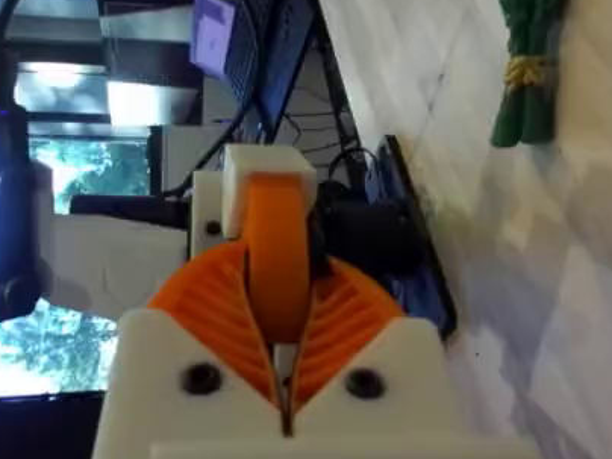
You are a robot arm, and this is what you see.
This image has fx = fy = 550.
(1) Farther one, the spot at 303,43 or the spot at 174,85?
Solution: The spot at 174,85 is further away.
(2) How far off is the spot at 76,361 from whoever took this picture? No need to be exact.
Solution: Looks like 275 cm.
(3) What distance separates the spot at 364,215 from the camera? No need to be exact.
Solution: Approximately 45 cm.
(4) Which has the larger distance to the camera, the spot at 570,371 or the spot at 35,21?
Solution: the spot at 35,21
